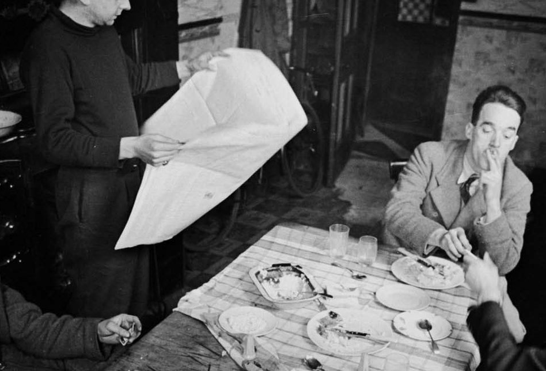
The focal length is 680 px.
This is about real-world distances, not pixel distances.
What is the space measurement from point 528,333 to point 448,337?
246mm

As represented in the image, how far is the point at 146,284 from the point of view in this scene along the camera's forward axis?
2.08 metres

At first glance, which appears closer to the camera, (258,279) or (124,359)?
(124,359)

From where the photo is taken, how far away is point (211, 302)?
206 cm

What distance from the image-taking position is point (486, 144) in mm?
2042

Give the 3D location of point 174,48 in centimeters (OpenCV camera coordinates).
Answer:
(-28, -40, 199)

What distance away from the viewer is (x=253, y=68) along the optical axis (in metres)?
2.02

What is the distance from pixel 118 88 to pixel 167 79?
0.14 m

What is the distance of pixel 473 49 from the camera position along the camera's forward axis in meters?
1.98

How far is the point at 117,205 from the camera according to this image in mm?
1993

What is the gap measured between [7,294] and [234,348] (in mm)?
679

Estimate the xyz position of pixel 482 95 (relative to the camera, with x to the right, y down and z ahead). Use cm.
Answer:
(61, -26, 198)

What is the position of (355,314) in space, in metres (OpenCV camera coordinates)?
(0.25, 0.39, 2.04)

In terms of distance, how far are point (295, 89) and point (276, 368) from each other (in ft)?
2.69

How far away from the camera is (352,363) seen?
1.89 m

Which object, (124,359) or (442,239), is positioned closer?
(124,359)

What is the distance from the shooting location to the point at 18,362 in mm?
2008

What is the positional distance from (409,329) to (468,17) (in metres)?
0.93

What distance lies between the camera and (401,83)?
1.98 metres

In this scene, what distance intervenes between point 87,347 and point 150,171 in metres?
0.57
